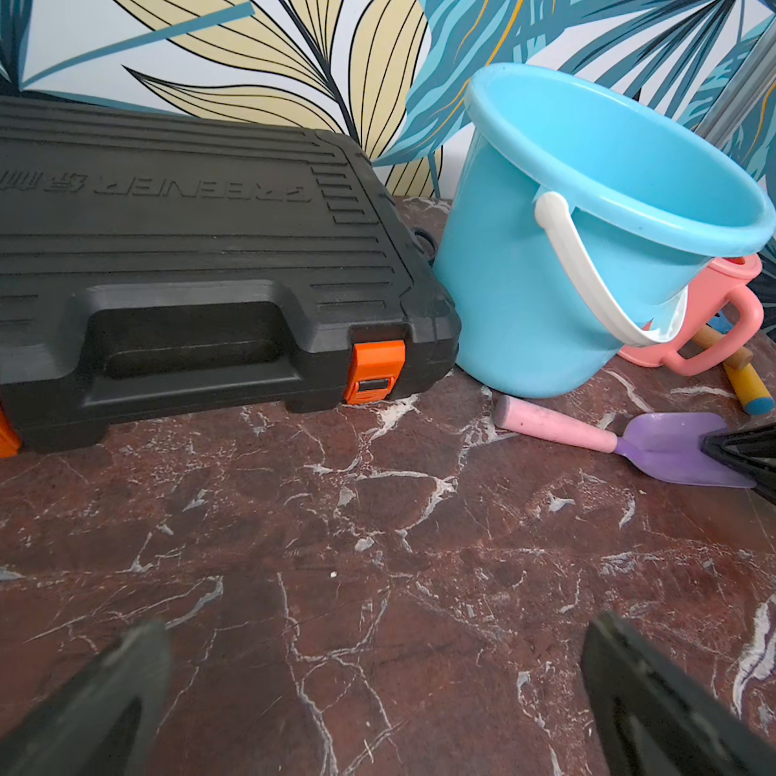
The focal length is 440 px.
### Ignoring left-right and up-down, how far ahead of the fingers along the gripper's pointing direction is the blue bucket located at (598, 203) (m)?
0.181

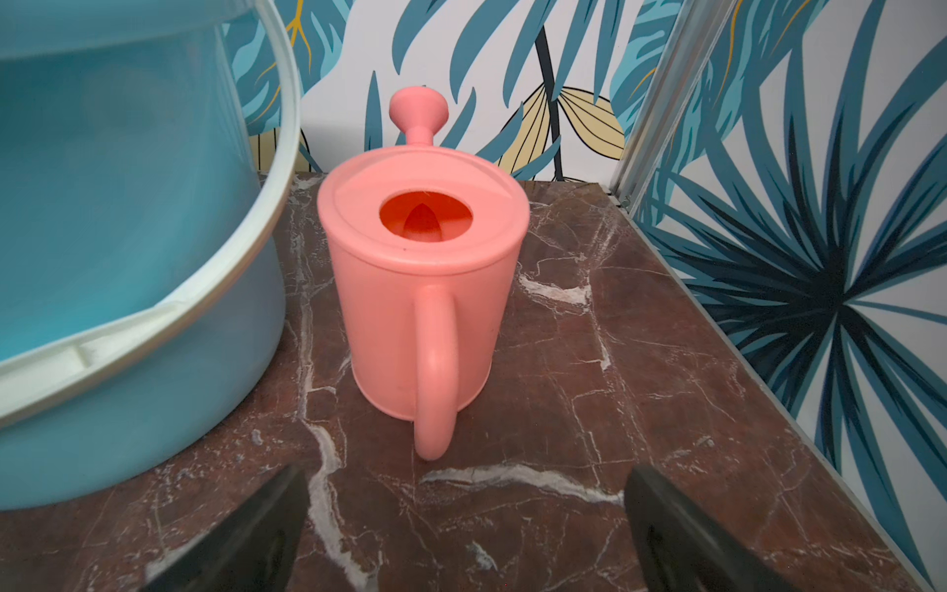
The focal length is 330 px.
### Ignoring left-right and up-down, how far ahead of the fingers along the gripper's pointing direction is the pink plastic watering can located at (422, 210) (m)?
0.099

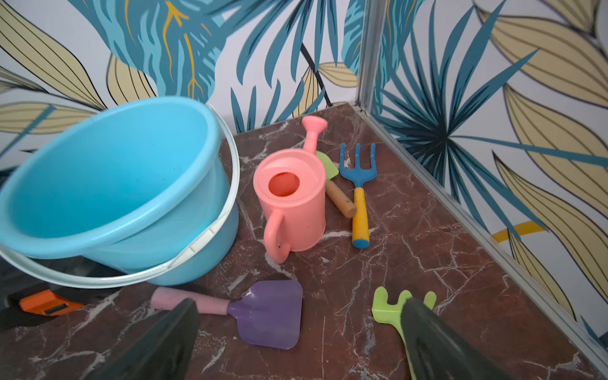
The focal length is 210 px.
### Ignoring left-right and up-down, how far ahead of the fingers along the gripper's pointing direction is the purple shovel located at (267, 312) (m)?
0.121

